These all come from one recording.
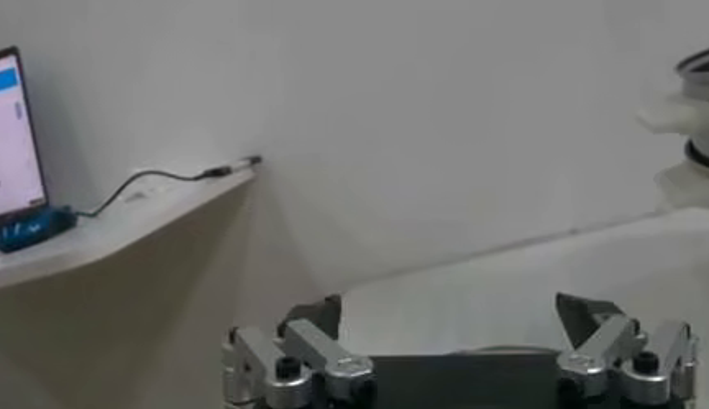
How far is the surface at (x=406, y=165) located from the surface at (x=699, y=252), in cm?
The distance separating the surface at (x=406, y=165) and the surface at (x=699, y=252) is roughly 38.5 centimeters.

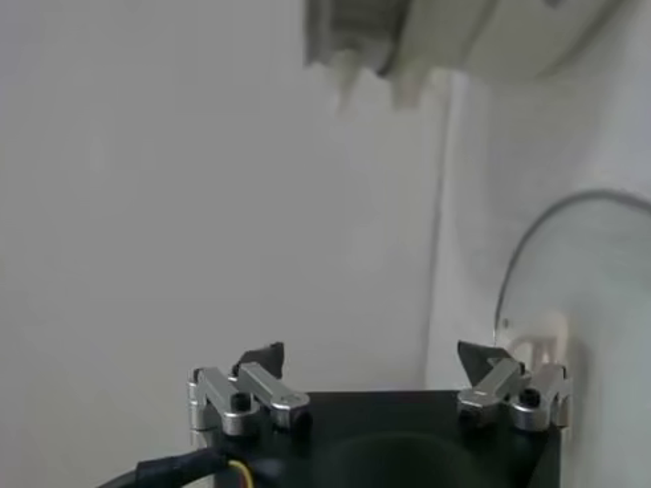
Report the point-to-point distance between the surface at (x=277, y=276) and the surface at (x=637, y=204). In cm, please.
The segment joining the surface at (x=277, y=276) and the surface at (x=637, y=204) has a length of 52.6 centimeters.

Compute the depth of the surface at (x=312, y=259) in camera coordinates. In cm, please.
The depth of the surface at (x=312, y=259) is 70.4 centimeters.

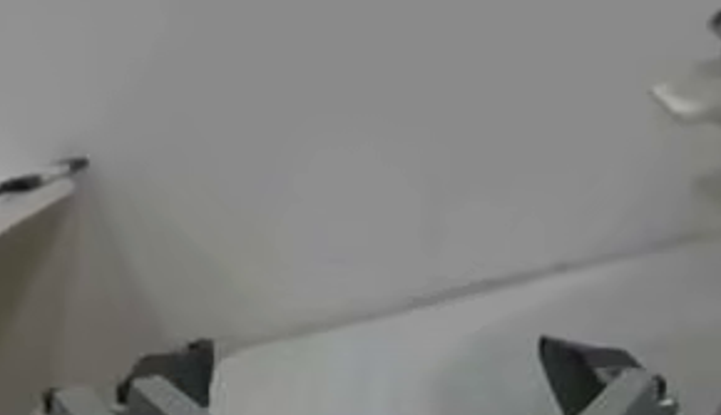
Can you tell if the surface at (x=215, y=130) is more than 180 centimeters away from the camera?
no

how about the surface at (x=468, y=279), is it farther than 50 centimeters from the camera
yes

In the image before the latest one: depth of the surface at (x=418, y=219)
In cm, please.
The camera sees the surface at (x=418, y=219) at a depth of 69.7 centimeters.

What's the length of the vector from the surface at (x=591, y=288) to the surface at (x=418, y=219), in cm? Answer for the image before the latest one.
The surface at (x=591, y=288) and the surface at (x=418, y=219) are 40.2 centimeters apart.

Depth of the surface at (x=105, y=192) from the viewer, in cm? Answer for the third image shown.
The estimated depth of the surface at (x=105, y=192) from the camera is 78.6 centimeters.

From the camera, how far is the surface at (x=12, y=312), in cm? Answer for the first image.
The distance between the lens and the surface at (x=12, y=312) is 100.5 centimeters.

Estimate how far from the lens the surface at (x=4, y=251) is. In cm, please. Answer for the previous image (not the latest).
The surface at (x=4, y=251) is at a depth of 68.8 centimeters.

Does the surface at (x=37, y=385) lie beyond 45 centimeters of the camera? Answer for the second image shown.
yes

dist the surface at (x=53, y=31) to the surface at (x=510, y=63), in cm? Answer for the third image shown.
The distance separating the surface at (x=53, y=31) and the surface at (x=510, y=63) is roughly 42.4 centimeters.

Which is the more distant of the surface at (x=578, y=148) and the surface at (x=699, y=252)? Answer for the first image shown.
Of the surface at (x=578, y=148) and the surface at (x=699, y=252), the more distant from the viewpoint is the surface at (x=578, y=148).

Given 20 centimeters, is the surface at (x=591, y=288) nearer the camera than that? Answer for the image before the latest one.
no

